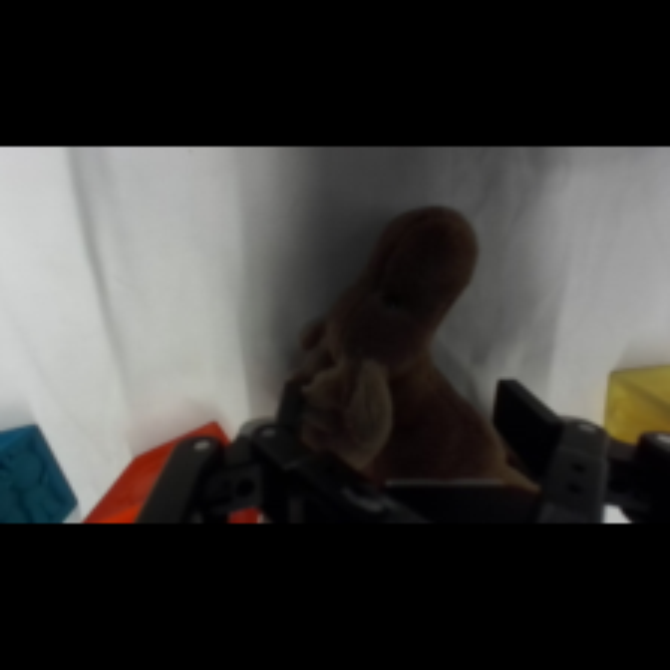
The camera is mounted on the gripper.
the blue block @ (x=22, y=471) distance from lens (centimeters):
19
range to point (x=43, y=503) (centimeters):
20
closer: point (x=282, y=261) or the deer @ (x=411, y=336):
deer @ (x=411, y=336)
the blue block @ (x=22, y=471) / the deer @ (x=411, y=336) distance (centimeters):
21
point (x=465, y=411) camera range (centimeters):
15
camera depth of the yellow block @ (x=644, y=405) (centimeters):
18
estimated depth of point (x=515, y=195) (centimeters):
17
